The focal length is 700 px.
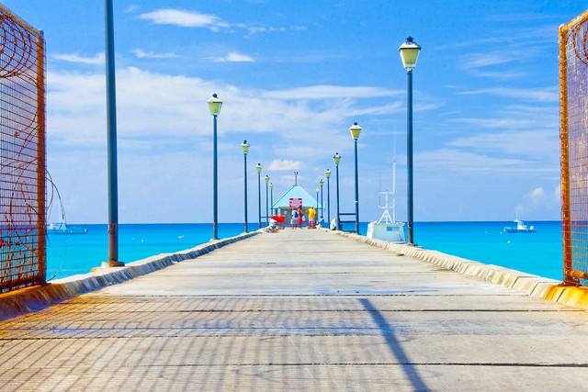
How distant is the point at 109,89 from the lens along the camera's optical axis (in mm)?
12773

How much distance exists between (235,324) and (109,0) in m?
8.26

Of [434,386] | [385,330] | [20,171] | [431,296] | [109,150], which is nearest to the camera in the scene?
[434,386]

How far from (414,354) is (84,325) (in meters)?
3.29

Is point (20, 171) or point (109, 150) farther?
point (109, 150)

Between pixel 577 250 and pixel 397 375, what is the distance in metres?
4.13

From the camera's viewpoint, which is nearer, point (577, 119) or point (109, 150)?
point (577, 119)

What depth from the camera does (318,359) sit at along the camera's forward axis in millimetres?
5289

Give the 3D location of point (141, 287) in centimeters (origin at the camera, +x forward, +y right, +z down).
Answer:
(1038, -226, 136)

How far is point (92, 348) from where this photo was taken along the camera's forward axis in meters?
5.75

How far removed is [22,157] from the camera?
7793 millimetres

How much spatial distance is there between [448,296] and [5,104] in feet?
18.9

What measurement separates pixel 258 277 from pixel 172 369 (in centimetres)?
718

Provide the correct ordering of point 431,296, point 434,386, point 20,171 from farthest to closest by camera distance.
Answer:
point 431,296 → point 20,171 → point 434,386

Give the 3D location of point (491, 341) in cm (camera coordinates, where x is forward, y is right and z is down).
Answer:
(595, 167, 123)

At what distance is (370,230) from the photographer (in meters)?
49.6

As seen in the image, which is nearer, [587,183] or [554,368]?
[554,368]

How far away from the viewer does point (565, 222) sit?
8211mm

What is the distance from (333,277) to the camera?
12086 millimetres

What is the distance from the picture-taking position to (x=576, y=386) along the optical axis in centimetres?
449

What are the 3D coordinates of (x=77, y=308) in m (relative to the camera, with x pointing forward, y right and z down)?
(7.97, -2.45, 1.28)

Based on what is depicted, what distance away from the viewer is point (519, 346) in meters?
5.71

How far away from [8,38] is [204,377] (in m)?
4.65
